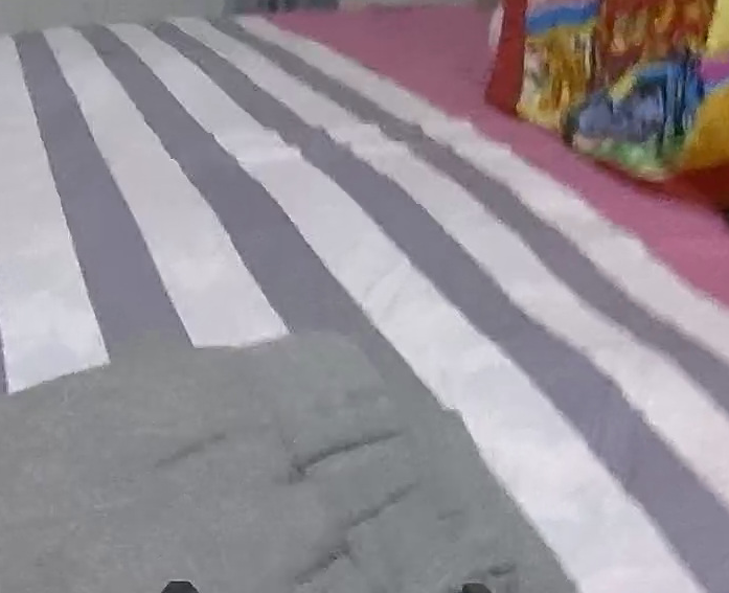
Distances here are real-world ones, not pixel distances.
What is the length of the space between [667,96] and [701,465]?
487 millimetres

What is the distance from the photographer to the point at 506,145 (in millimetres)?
771

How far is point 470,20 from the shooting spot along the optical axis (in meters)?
1.404

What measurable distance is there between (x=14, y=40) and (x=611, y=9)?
84.2cm

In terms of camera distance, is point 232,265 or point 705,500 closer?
point 705,500

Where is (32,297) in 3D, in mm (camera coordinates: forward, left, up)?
(435, 196, 4)

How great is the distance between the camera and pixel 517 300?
1.638ft

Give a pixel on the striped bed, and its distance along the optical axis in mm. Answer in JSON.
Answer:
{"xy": [140, 192], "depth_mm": 579}

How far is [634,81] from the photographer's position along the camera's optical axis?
30.25 inches

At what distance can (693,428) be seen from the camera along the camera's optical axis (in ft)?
1.316

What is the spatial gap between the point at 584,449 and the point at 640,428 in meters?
0.043

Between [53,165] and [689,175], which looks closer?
[53,165]

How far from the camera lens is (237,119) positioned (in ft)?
2.464

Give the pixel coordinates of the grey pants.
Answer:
(77, 515)

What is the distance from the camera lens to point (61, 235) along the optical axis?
0.506 meters

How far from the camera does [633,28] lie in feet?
2.587

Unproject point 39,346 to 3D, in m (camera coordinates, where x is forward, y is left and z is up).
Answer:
(0.393, 0.174, -0.023)

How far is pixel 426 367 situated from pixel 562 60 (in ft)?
1.960

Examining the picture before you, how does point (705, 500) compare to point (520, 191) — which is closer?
point (705, 500)
